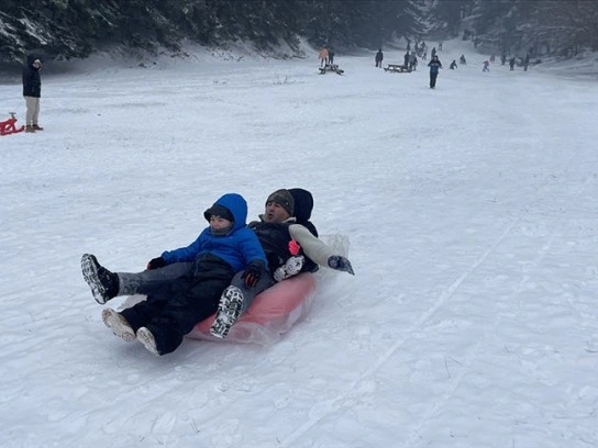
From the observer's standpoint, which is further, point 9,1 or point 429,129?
point 9,1

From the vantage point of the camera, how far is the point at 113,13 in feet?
115

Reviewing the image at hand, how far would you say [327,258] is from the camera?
569 cm

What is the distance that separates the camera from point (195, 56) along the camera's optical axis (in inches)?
1689

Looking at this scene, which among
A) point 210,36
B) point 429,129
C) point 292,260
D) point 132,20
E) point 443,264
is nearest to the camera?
point 292,260

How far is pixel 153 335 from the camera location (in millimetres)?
4477

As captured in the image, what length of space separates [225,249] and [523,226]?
471cm

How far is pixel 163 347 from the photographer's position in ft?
14.8

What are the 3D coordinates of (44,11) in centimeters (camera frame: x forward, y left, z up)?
(3303, 1405, 1175)

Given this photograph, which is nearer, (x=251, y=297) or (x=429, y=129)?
(x=251, y=297)

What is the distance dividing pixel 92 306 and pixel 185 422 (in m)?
2.62

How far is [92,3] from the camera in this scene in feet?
110

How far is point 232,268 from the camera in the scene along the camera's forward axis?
5.30 m

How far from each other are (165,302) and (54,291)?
2225 millimetres

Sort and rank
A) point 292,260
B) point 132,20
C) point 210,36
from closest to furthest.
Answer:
point 292,260 < point 132,20 < point 210,36

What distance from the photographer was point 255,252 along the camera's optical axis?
5.32 metres

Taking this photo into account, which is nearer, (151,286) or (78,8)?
(151,286)

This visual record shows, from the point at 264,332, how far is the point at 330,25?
66758mm

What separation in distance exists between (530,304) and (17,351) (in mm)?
4623

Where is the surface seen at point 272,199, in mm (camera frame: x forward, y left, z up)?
(6166, 274, 249)

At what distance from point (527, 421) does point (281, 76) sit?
34201mm

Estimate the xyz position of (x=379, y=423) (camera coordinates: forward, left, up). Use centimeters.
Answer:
(384, -50, -125)

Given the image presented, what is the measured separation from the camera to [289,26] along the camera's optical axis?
56565 mm
